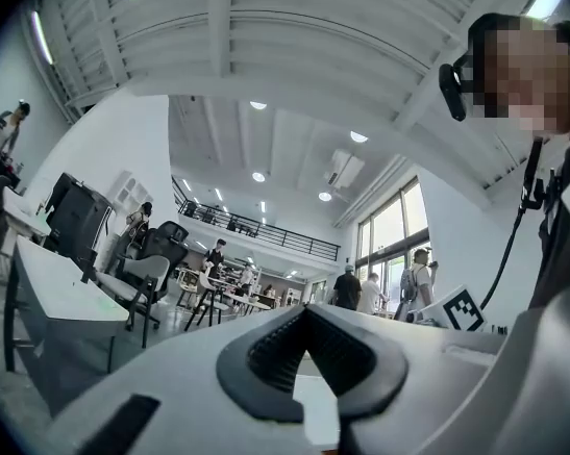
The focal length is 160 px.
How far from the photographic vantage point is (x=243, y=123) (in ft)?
17.572

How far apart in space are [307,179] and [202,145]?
5.160m

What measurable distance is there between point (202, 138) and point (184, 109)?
59.12 inches

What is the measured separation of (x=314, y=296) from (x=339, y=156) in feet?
19.025

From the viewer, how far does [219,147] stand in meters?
6.688

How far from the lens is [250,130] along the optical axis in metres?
5.663

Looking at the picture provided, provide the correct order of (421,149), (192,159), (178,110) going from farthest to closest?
(192,159)
(178,110)
(421,149)

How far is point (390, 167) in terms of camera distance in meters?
3.769

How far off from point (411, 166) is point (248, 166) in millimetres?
6758

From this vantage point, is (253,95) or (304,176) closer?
(253,95)

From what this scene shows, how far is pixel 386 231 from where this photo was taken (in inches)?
172.15

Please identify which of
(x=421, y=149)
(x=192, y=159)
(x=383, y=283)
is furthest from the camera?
(x=192, y=159)

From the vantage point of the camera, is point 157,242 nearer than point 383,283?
Yes

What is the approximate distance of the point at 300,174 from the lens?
22.195ft

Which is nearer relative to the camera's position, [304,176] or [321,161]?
[321,161]

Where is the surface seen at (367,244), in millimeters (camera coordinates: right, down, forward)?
(3029, 623, 5321)

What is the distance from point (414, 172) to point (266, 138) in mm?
5358

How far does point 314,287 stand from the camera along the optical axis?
6.839m

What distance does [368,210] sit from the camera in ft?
17.744

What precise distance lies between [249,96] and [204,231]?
239.61 inches

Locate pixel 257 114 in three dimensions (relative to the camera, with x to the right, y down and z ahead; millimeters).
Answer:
(-1041, -4057, 4924)

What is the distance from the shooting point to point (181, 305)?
2649 millimetres

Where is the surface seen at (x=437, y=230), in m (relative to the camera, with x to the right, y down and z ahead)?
(2.873, 0.062, 2.213)
